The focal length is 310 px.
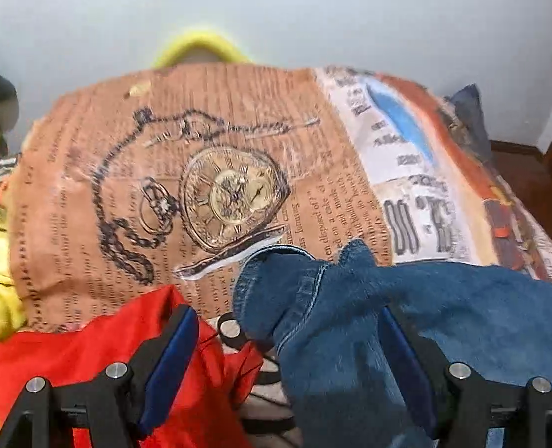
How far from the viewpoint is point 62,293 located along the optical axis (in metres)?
0.249

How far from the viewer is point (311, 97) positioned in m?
0.417

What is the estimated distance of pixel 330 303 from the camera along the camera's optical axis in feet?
0.499

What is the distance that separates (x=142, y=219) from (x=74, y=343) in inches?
5.50

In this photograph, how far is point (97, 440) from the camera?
1.76 inches

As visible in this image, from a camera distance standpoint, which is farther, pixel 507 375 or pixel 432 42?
pixel 432 42

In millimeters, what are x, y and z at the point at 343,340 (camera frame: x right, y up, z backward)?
(34, -59, -144)

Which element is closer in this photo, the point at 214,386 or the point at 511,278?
the point at 511,278

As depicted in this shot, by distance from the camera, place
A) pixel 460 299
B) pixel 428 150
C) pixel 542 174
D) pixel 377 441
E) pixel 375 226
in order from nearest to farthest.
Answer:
pixel 377 441 → pixel 460 299 → pixel 375 226 → pixel 428 150 → pixel 542 174

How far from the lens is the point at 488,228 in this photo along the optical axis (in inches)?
12.74

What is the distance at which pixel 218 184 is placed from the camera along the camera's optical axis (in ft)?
1.065

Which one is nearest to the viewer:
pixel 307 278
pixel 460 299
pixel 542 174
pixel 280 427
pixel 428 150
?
pixel 460 299

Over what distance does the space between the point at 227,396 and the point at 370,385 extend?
12.9 centimetres

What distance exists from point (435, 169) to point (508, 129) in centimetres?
164.1

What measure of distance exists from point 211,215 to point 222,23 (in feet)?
3.045

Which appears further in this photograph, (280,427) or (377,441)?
(280,427)

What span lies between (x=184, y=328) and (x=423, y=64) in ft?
4.574

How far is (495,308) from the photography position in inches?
4.96

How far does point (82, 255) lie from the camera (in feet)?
0.842

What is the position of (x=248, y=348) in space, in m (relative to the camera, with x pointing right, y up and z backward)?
(-0.023, -0.102, -0.234)

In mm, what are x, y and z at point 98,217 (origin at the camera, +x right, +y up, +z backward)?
(-176, 7, -266)

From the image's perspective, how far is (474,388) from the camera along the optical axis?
0.189 ft

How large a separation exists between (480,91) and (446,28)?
42.2cm
